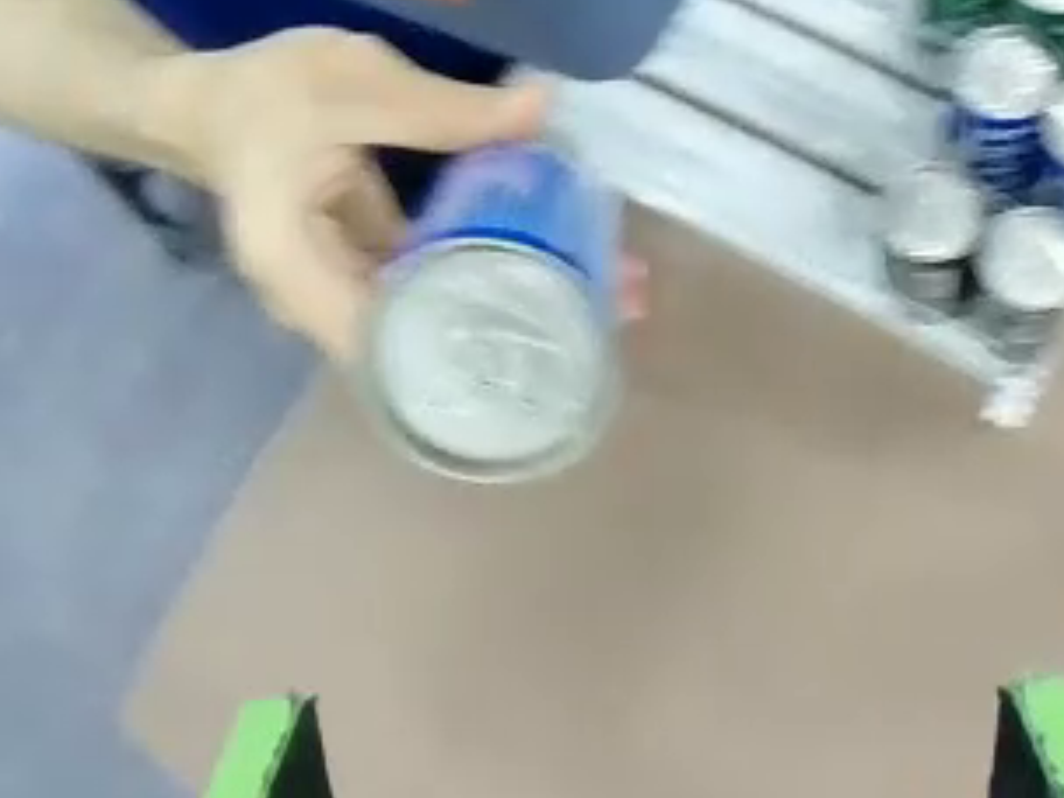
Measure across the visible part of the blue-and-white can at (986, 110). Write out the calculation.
Actual span ~ 4.3 cm
Edge pixels: (954, 101), (1038, 124)
Apparent span = sqrt((1038 - 954)**2 + (124 - 101)**2) = 87 px
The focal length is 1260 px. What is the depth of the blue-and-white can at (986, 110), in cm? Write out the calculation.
Depth = focal length * actual span / apparent span = 1260 * 4.3 / 87 = 62.3 cm
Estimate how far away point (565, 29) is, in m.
0.448
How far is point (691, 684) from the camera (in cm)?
67.5
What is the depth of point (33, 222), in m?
1.892
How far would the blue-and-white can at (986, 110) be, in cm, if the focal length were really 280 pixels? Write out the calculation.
Depth = focal length * actual span / apparent span = 280 * 4.3 / 87 = 13.8 cm
